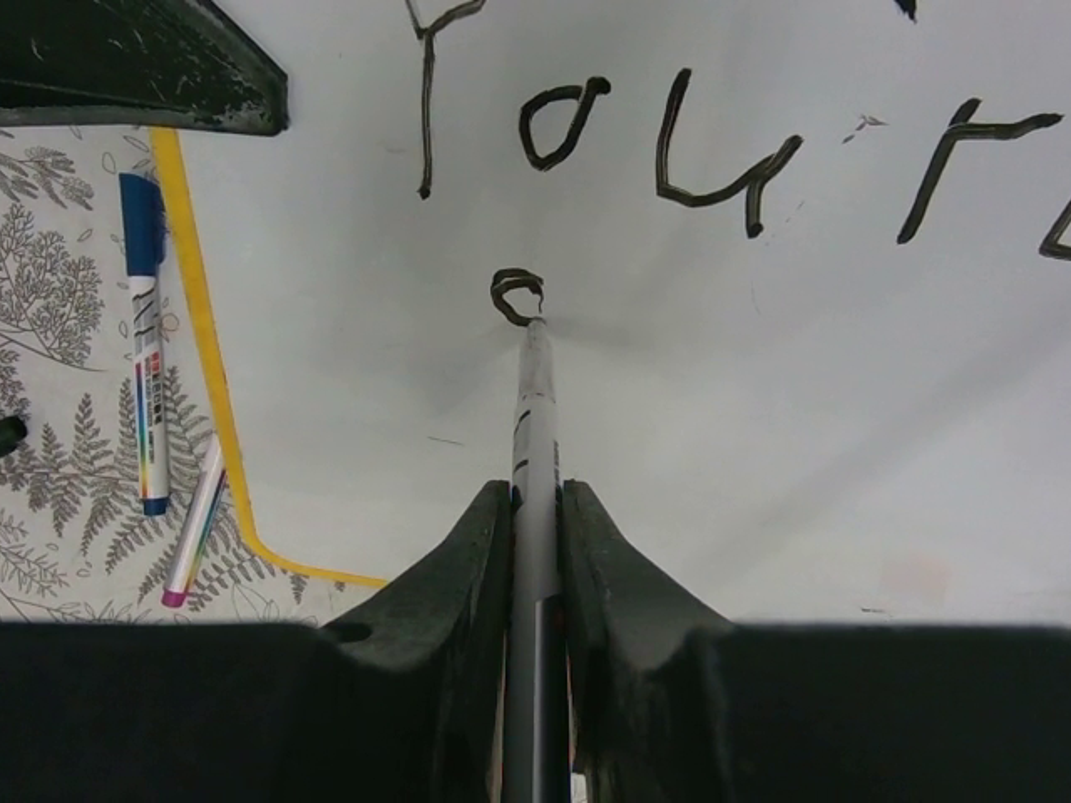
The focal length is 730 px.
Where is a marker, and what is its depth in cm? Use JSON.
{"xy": [141, 204], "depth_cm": 29.7}
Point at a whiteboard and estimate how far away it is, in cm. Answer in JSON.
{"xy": [891, 430], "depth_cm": 20.6}
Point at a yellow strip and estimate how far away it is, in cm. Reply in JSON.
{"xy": [161, 138], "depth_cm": 15.0}
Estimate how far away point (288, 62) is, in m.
0.136
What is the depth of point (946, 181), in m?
0.146
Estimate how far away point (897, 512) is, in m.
0.236
